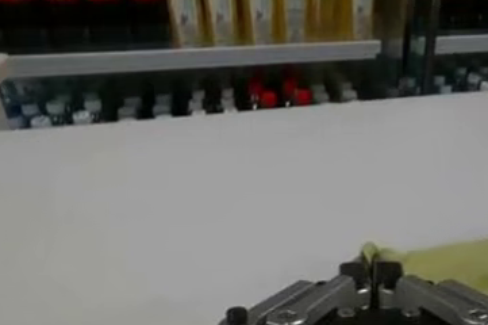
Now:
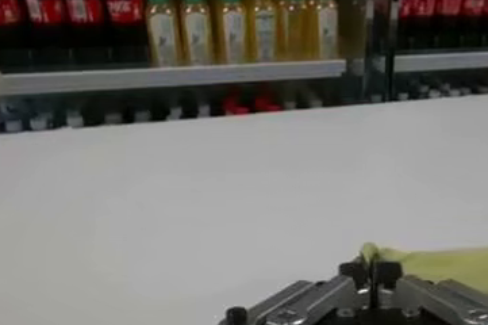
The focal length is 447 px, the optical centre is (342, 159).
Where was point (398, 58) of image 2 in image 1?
[439, 40]
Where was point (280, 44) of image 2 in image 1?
[311, 22]
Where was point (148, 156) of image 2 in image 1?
[169, 161]
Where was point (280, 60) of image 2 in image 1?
[310, 40]
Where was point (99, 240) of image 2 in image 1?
[108, 281]
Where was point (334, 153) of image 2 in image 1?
[390, 160]
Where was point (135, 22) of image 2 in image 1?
out of view
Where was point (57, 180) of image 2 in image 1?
[61, 193]
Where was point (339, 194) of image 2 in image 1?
[405, 217]
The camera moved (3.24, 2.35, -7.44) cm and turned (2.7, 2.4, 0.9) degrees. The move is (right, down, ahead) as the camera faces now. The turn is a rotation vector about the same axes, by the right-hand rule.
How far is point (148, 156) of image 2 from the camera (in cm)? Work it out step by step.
Match in image 1: (169, 161)
Lens distortion: small
Corrected for the turn = (169, 161) rotated by (-2.7, -2.4, -0.9) degrees = (147, 185)
Shift in y = 185 - 156 = 29 px
Pixels from centre = 185 - 159 = 26 px
Depth = (focal length · move down - pixels from centre · move ahead) / shift = (447 · 2.35 - 26 · (-7.44)) / 29 = (1050.45 - (-193.44)) / 29 = 1243.89 / 29 = 42.9 cm
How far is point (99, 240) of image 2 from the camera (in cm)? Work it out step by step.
Match in image 1: (108, 281)
Lens distortion: small
Corrected for the turn = (108, 281) rotated by (-2.7, -2.4, -0.9) degrees = (82, 311)
Shift in y = 311 - 240 = 71 px
Pixels from centre = 311 - 159 = 152 px
Depth = (focal length · move down - pixels from centre · move ahead) / shift = (447 · 2.35 - 152 · (-7.44)) / 71 = (1050.45 - (-1130.88)) / 71 = 2181.33 / 71 = 30.7 cm
